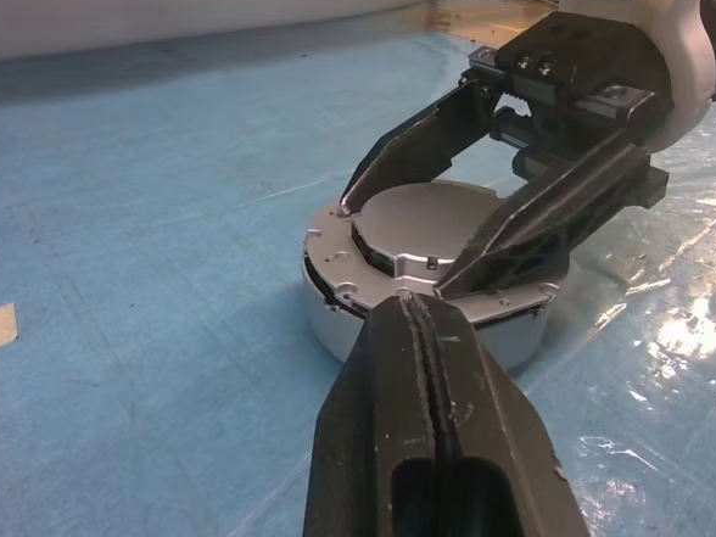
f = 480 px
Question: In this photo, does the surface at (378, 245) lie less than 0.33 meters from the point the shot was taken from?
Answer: Yes

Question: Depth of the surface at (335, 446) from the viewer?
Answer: About 0.063 meters

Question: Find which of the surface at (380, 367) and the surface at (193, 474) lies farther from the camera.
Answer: The surface at (193, 474)

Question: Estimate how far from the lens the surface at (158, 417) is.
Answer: About 0.158 meters

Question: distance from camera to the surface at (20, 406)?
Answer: About 0.160 meters

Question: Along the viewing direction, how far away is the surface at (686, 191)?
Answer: About 0.299 meters

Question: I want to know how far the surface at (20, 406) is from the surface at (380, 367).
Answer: About 0.152 meters

